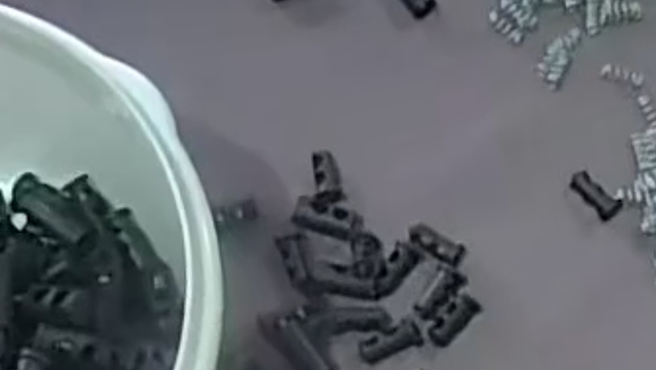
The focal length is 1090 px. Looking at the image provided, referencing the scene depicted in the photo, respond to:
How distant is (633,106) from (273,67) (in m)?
0.116

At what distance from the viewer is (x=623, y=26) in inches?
14.19

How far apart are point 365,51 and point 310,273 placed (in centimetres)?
7.9

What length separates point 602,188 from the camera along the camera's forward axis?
0.332 metres

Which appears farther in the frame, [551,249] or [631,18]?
[631,18]

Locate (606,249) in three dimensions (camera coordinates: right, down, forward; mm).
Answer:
(84, 19, 327)

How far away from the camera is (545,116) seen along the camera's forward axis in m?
0.345

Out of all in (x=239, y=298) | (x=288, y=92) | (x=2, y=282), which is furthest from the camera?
(x=288, y=92)

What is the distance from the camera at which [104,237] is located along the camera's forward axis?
303mm

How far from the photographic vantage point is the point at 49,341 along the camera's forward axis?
10.19 inches

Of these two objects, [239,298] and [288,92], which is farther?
[288,92]

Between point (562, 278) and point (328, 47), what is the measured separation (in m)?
0.105

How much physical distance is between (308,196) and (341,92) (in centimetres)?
4.0

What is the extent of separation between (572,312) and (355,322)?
6.5cm

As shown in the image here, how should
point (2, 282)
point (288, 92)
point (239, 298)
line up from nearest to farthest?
point (2, 282) → point (239, 298) → point (288, 92)

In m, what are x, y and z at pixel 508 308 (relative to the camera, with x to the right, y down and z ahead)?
(0.053, 0.036, 0.321)

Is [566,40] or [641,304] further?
[566,40]

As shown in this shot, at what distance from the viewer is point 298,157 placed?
1.098 ft

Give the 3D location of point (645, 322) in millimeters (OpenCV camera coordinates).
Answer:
(93, 40, 318)

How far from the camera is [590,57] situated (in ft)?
1.164

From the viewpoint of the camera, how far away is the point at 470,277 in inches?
12.77

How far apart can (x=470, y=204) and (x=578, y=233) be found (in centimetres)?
3.4

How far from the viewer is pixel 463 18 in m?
0.359
